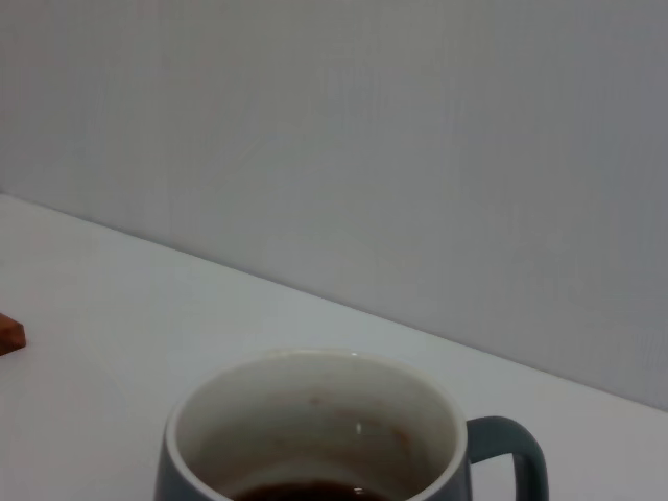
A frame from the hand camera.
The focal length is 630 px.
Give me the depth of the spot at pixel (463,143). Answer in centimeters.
37.2 centimeters
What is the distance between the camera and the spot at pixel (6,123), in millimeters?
659 millimeters
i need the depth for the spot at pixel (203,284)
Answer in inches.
20.1 inches
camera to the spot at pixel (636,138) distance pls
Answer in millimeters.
319 millimeters
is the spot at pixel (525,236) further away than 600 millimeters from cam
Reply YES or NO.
NO
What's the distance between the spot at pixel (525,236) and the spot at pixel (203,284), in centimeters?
26.3 centimeters
